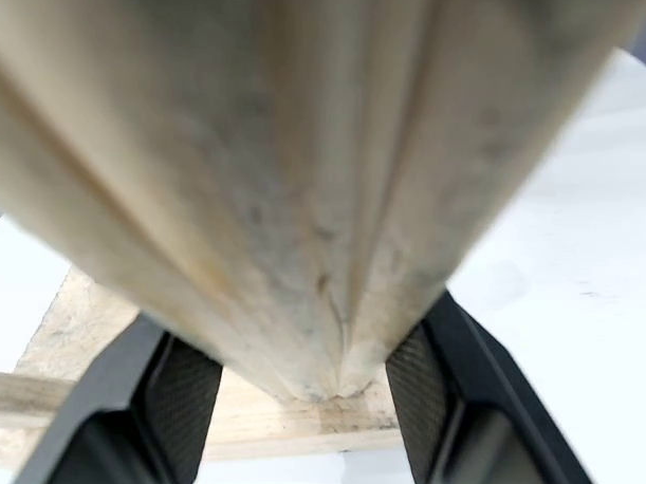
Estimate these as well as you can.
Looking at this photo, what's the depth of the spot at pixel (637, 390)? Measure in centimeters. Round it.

Maybe 12cm.

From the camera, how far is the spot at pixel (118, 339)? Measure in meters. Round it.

0.06m from the camera.

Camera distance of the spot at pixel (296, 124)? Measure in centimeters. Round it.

3cm.

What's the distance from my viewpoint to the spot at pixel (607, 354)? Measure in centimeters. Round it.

I'd estimate 14cm.

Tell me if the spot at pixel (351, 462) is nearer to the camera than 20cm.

yes

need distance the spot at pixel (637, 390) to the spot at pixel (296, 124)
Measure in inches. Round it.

Estimated: 7in.

